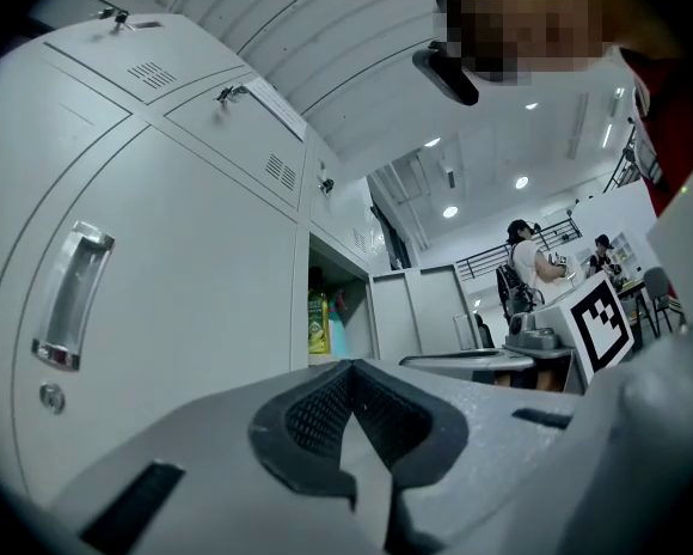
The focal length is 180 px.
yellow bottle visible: Yes
